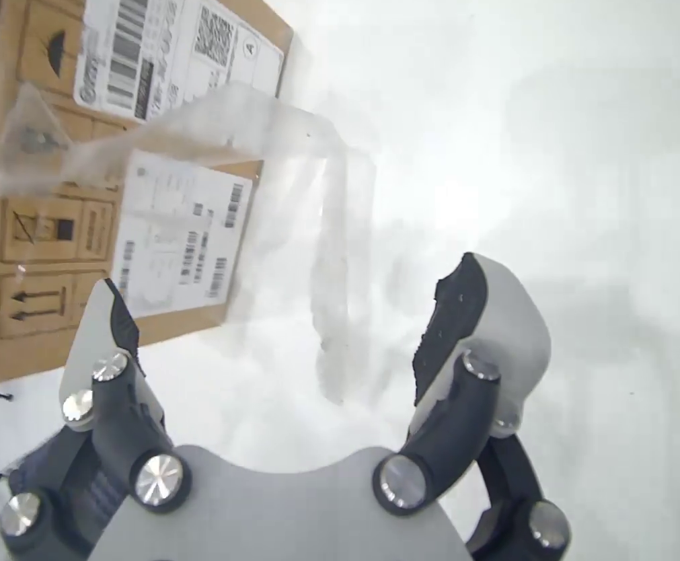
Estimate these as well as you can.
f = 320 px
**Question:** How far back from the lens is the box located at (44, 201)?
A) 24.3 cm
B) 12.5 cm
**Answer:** B

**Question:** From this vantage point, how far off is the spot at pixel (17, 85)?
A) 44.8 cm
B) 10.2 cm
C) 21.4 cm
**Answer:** B

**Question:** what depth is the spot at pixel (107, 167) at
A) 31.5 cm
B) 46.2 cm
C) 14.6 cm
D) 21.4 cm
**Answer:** C

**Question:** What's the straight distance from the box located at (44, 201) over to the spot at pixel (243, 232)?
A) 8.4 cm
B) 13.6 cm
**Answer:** B

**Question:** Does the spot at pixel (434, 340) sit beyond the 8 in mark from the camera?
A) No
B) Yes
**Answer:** A

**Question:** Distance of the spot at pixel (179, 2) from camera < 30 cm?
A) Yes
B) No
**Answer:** A

